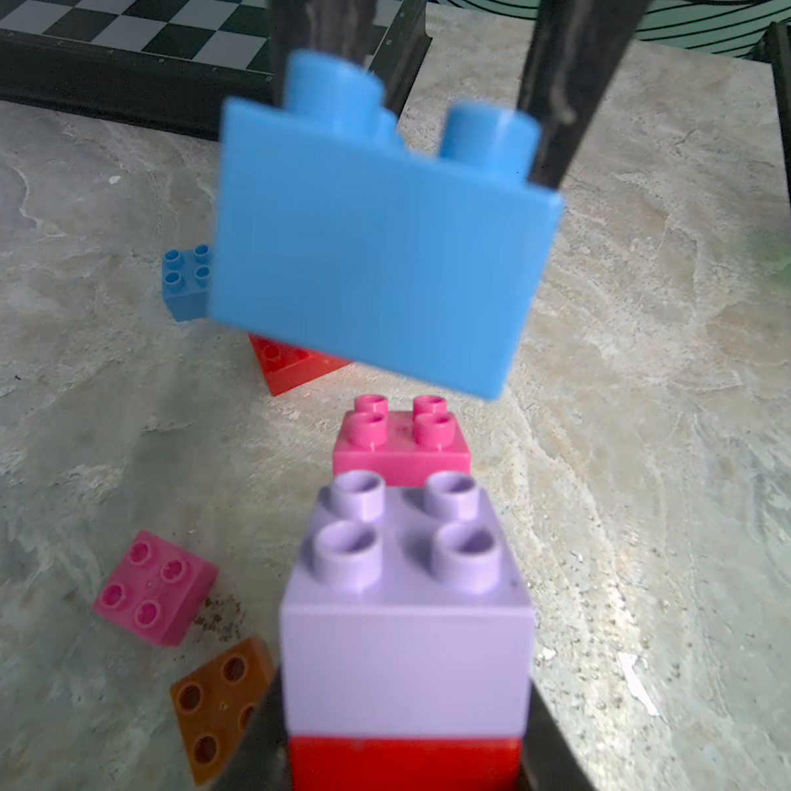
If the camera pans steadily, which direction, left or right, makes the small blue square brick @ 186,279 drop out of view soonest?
Right
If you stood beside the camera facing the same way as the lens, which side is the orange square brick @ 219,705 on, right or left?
Left
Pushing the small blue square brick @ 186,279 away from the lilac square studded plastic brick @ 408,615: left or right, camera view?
Left
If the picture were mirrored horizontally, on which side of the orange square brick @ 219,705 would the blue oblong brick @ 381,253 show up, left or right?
Left
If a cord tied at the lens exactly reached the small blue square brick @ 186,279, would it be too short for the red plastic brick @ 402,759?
No
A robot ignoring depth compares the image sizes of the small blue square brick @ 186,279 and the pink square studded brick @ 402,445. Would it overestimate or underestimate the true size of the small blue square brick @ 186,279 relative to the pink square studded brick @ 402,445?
Underestimate
